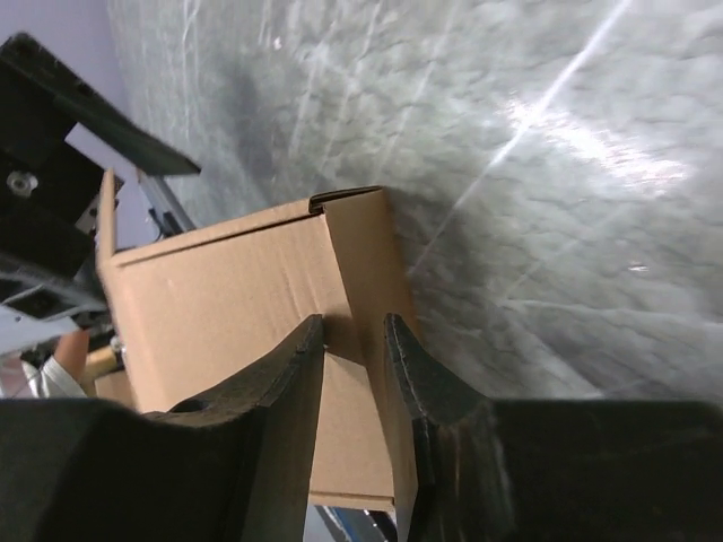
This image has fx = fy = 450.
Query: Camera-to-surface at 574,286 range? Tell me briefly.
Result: Roughly 128mm from the viewpoint.
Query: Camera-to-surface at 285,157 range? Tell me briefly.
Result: Roughly 262mm from the viewpoint.
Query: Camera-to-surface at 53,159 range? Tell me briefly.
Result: Roughly 277mm from the viewpoint.
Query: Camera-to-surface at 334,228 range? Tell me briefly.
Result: Roughly 143mm from the viewpoint.
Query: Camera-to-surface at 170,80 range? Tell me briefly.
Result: Roughly 425mm from the viewpoint.
